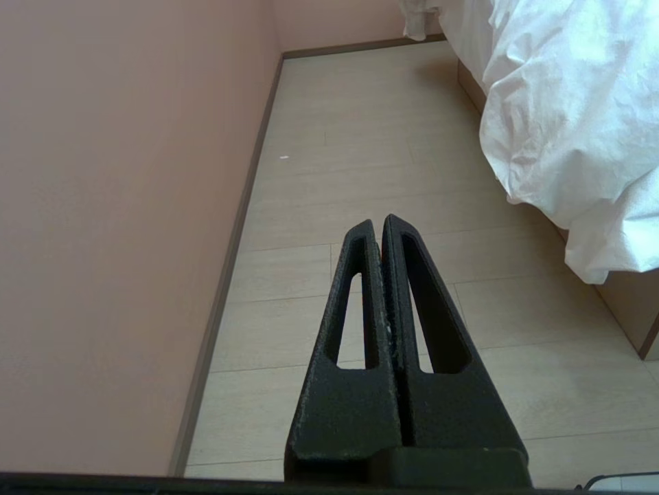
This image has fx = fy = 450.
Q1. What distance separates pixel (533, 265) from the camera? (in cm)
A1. 106.7 cm

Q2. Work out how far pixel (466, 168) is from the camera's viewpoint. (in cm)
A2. 143.7 cm

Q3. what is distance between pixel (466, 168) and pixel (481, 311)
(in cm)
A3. 61.7 cm

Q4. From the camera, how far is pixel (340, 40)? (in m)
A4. 2.510 m

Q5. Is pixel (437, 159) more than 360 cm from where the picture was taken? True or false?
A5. false

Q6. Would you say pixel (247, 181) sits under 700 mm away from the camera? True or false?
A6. false

